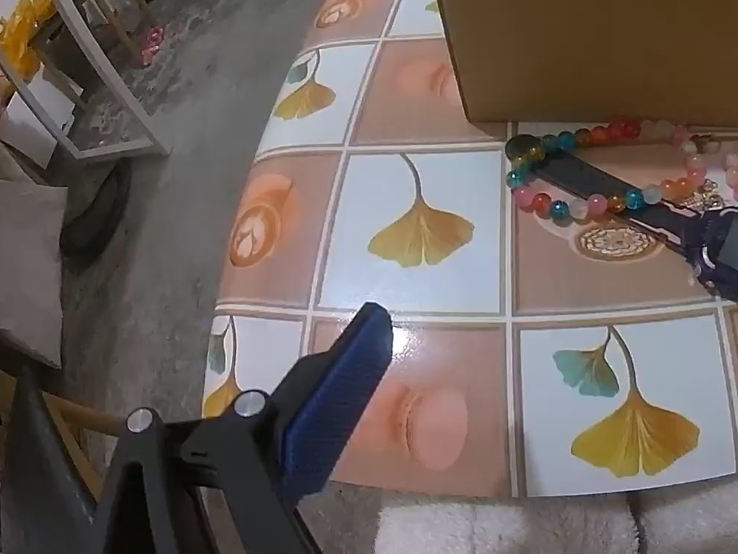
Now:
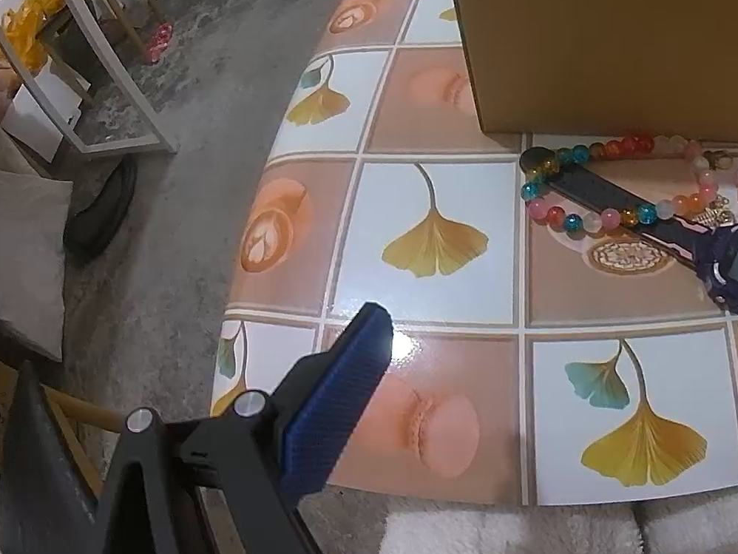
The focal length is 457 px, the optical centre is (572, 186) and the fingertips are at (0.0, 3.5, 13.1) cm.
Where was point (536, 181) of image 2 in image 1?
[521, 168]
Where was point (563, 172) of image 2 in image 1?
[549, 159]
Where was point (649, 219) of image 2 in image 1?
[636, 204]
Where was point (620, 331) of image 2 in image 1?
[608, 318]
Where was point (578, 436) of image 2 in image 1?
[567, 425]
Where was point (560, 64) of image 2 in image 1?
[544, 48]
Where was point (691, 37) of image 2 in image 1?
[676, 16]
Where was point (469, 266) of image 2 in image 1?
[455, 255]
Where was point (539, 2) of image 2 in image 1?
out of view
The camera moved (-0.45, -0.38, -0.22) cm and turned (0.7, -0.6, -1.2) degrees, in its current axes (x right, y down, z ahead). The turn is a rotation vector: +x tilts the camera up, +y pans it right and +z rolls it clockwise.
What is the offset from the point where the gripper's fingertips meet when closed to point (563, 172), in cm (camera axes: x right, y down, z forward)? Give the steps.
In image 1: (549, 159)
Lens distortion: small
Corrected for the turn = (549, 159) rotated by (-0.7, 0.6, 1.2) degrees = (554, 164)
Shift in x = 554 − 563 = -9 px, too small to triangulate
Depth ≈ 23.4 cm
Right of the camera = (x − centre x) × depth ÷ focal length = (563 − 572) × 23.4 ÷ 457 = -0.5 cm
Down from the camera = (y − centre y) × depth ÷ focal length = (172 − 186) × 23.4 ÷ 457 = -0.7 cm
Offset = (right, down, depth) − fingertips = (-0.5, -0.7, 23.4) − (0.0, 3.5, 13.1) = (-0.5, -4.2, 10.3) cm
Between the fingers? no
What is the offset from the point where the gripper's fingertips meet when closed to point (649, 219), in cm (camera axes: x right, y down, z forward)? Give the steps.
In image 1: (636, 204)
Lens distortion: small
Corrected for the turn = (636, 204) rotated by (-0.7, 0.6, 1.2) degrees = (640, 211)
Shift in x = 640 − 649 = -9 px, too small to triangulate
Depth ≈ 21.6 cm
Right of the camera = (x − centre x) × depth ÷ focal length = (649 − 572) × 21.6 ÷ 457 = 3.6 cm
Down from the camera = (y − centre y) × depth ÷ focal length = (219 − 186) × 21.6 ÷ 457 = 1.6 cm
Offset = (right, down, depth) − fingertips = (3.6, 1.6, 21.6) − (0.0, 3.5, 13.1) = (3.6, -1.9, 8.5) cm
Between the fingers? no
